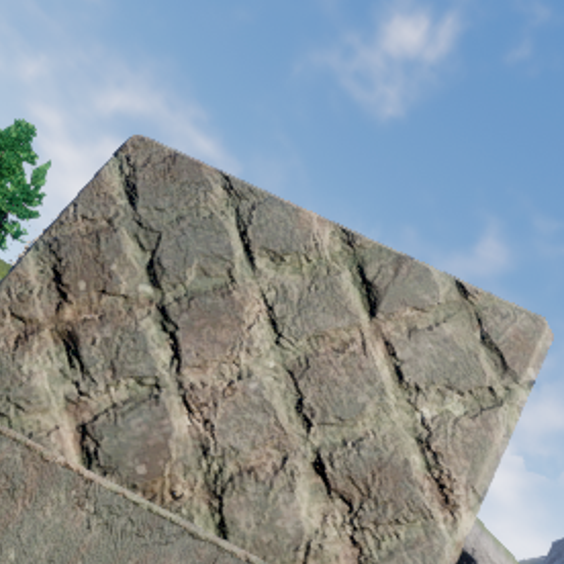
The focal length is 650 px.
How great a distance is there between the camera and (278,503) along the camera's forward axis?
1446 millimetres

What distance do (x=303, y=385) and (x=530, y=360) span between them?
598 mm

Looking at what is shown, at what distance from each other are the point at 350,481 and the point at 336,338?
39 centimetres

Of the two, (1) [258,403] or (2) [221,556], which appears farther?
(1) [258,403]

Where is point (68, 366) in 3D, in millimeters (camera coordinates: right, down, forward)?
(-510, 222, 1673)

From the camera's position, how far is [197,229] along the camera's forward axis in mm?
1902

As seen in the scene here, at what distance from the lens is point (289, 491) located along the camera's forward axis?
4.79 ft

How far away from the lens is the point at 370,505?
1.43 m

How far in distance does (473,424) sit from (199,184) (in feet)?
3.35

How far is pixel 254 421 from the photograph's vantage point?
157 cm

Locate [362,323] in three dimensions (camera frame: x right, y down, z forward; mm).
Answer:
(217, 118, 1715)

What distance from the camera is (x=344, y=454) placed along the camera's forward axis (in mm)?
1507

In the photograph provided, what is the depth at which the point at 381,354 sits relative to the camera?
1.66 m

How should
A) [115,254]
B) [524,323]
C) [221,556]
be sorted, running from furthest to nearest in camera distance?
[115,254] → [524,323] → [221,556]

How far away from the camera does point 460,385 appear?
1601 mm

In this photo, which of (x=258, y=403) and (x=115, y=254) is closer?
(x=258, y=403)

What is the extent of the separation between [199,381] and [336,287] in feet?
1.45

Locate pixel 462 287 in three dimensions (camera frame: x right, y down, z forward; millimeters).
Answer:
(498, 20, 1771)

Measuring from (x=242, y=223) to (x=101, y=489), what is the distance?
3.14 ft

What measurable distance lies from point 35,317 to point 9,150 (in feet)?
183

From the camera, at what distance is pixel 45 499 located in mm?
1118

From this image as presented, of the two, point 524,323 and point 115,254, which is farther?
point 115,254

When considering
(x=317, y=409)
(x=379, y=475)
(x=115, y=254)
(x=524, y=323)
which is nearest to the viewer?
(x=379, y=475)
